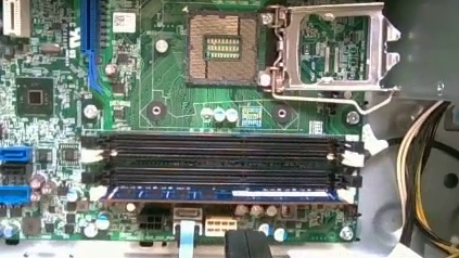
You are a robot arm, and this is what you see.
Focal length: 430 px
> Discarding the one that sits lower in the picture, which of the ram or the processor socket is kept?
the processor socket
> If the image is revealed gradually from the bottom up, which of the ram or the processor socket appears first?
the ram
